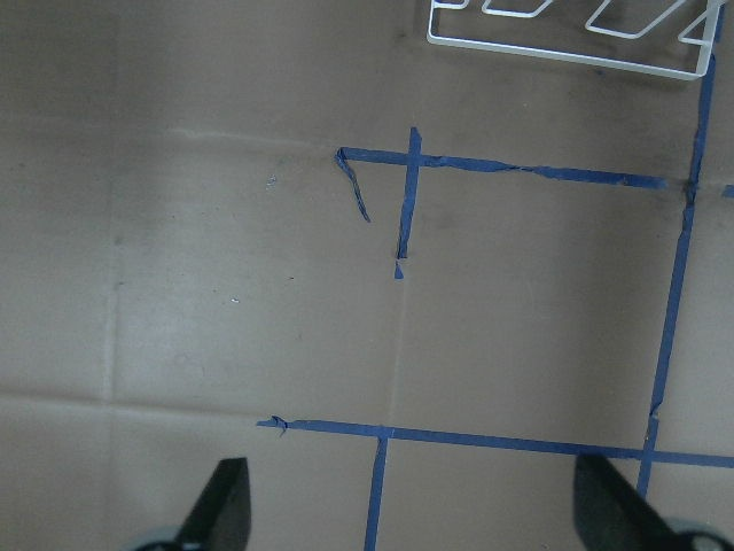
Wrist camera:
Range to the surface at (608, 334)? Use inches.

18.4

Range to the surface at (637, 374)? Use inches.

18.6

The surface at (375, 70) is how far from the camera? Use inches.

17.4

Camera-to-surface at (188, 473) range? Use inches.

19.0

Where along the depth axis is the surface at (187, 289), counting from the camera? Use inches.

18.2

How far does the surface at (484, 150) lie from the point of view of this shot? Use inches.

17.7

